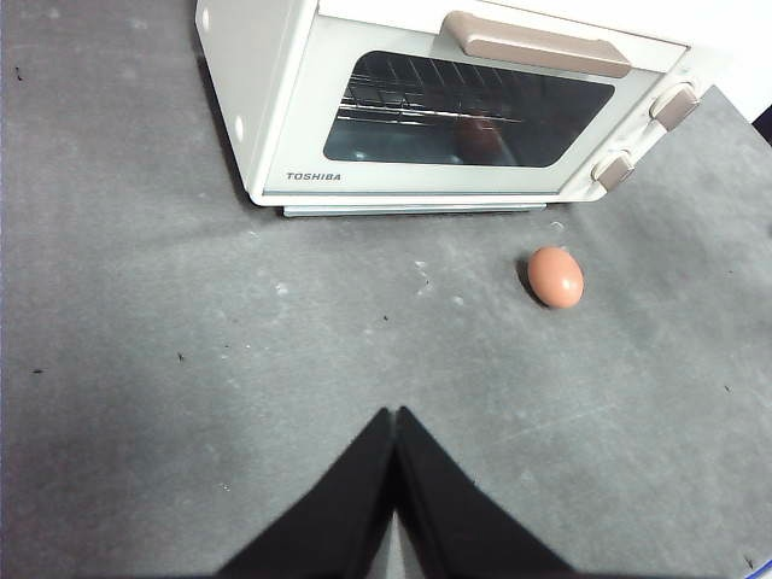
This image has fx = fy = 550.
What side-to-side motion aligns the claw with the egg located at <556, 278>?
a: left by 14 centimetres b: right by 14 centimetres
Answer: b
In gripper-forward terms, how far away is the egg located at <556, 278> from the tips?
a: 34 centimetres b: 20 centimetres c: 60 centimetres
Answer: a
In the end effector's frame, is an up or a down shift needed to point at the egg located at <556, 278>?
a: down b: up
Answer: a
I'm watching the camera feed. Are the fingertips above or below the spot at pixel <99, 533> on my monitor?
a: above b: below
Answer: a
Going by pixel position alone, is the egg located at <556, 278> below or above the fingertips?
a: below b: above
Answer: b
